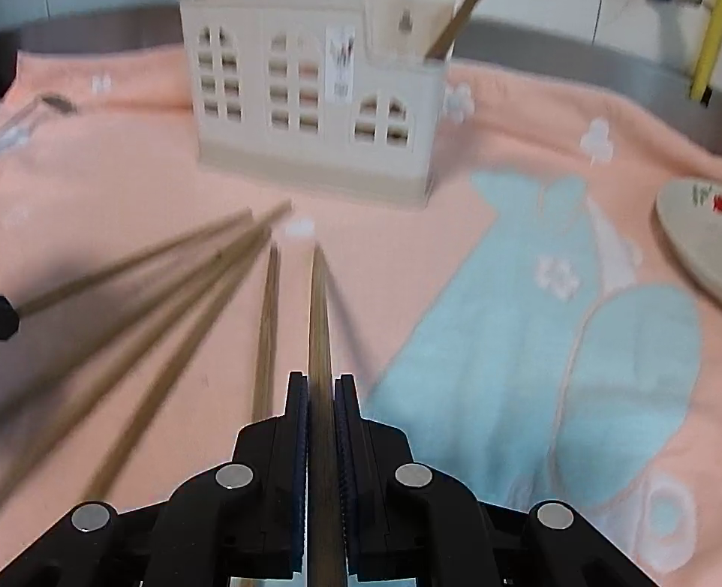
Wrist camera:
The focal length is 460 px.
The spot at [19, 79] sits 0.453 m from the camera.
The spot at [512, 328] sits 0.249 m from the camera.
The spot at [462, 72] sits 0.385 m from the camera.
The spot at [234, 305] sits 0.246 m from the camera.
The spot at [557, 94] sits 0.373 m from the camera.
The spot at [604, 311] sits 0.263 m from the camera.
